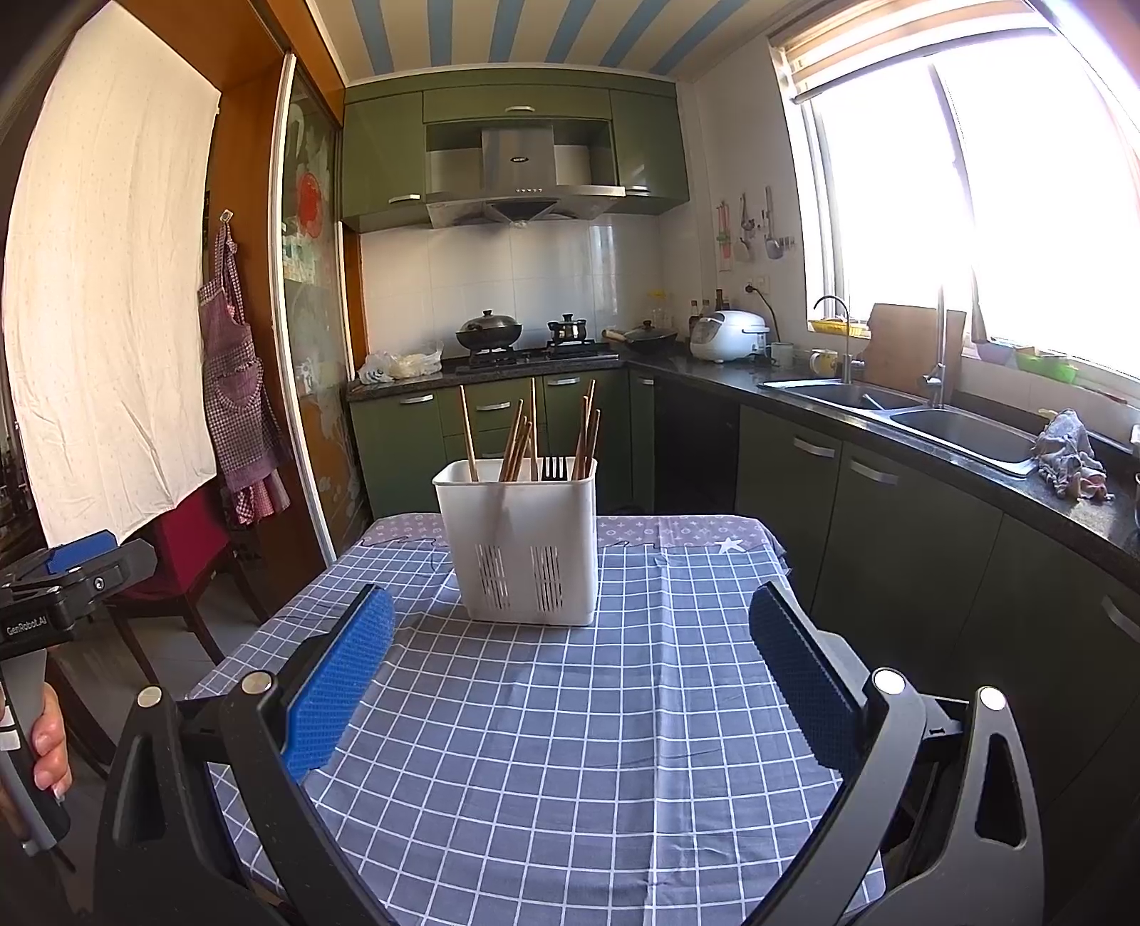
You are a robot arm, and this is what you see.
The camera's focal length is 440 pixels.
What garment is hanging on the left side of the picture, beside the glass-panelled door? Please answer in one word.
Apron
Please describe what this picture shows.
The picture shows a kitchen with green cabinets, in which an open gripper with blue pads faces a white container of chopsticks and a fork on a table covered with a checked cloth.
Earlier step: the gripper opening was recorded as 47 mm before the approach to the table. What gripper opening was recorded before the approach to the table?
The recorded gripper opening was 47 mm.
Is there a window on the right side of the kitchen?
Yes, there is.
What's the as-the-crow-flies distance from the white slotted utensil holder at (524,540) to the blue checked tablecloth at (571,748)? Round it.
About 18 cm.
